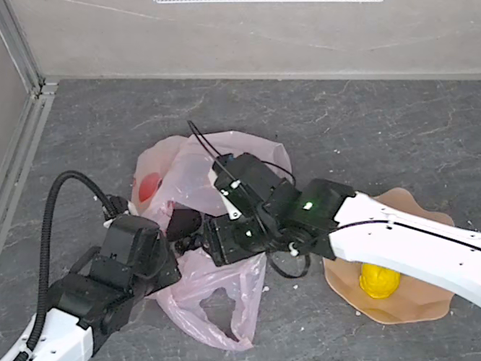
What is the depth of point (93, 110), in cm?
117.1
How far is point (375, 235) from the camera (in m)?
0.543
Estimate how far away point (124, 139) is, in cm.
112.0
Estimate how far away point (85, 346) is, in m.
0.550
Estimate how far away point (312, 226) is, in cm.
56.8
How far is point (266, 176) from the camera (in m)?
0.628
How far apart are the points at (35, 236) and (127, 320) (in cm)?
44.0
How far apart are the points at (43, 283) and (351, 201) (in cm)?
34.5
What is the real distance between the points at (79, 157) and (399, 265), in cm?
75.3
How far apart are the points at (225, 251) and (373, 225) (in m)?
0.239
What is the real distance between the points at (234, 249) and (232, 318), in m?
0.158
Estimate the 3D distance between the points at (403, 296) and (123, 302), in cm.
49.0
